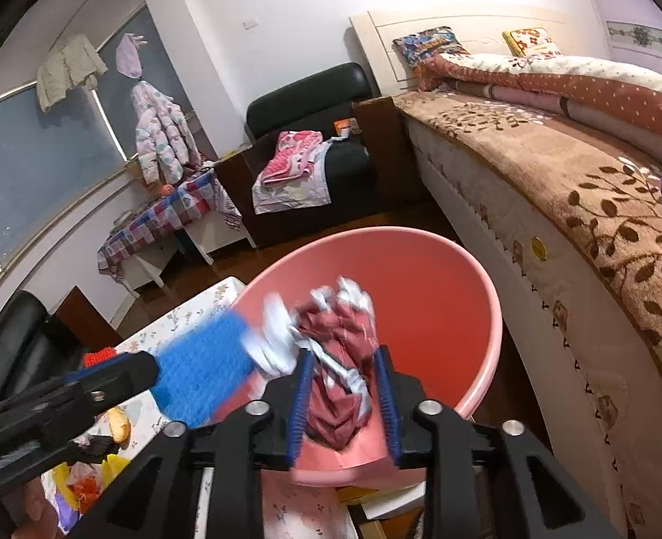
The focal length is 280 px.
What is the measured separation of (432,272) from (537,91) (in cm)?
65.1

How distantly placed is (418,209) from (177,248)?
74.07 inches

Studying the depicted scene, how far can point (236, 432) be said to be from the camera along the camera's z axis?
0.06m

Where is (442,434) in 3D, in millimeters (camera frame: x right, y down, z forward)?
(30, 44, 61)

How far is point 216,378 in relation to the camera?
0.488 feet

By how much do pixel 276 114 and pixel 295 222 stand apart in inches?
30.01

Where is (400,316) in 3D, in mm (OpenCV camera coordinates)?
(72, 49, 284)

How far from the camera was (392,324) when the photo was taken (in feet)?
0.97

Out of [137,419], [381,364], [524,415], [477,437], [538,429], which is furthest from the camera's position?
[524,415]

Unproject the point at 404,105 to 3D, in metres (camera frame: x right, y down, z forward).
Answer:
(0.322, -0.751, 1.081)

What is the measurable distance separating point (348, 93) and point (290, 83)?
1.356ft

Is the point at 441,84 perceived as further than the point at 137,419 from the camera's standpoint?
Yes

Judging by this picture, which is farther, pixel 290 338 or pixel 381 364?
pixel 290 338

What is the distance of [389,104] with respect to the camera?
40.52 inches

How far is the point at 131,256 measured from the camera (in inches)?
64.77

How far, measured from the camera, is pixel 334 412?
109 mm

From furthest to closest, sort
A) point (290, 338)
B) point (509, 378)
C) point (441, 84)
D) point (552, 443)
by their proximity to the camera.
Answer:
point (441, 84)
point (509, 378)
point (552, 443)
point (290, 338)

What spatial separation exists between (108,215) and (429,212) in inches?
93.66

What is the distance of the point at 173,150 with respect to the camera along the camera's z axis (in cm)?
148.0

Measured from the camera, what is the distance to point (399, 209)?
4.266 feet

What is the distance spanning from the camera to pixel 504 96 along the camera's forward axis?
0.61 meters

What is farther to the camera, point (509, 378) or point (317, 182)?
point (317, 182)

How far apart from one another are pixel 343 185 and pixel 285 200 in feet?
0.90
